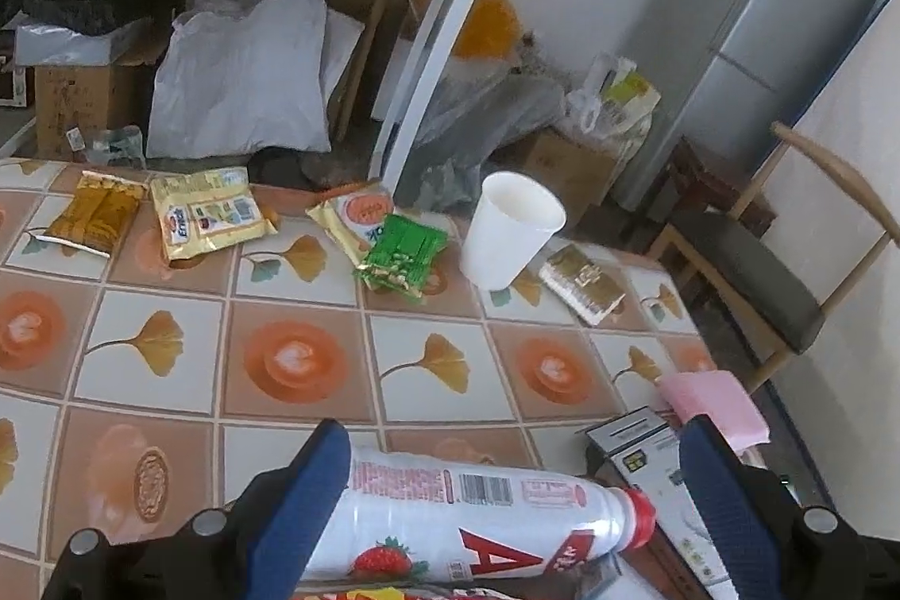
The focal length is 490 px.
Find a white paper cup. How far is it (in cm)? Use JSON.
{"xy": [515, 220], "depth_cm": 37.1}
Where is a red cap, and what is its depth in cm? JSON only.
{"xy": [643, 514], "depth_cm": 25.9}
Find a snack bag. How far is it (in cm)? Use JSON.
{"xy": [206, 213], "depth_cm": 31.0}
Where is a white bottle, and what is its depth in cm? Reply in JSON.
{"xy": [410, 518], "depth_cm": 18.6}
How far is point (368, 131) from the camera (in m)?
1.529
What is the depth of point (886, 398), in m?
1.080
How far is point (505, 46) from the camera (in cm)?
158.6
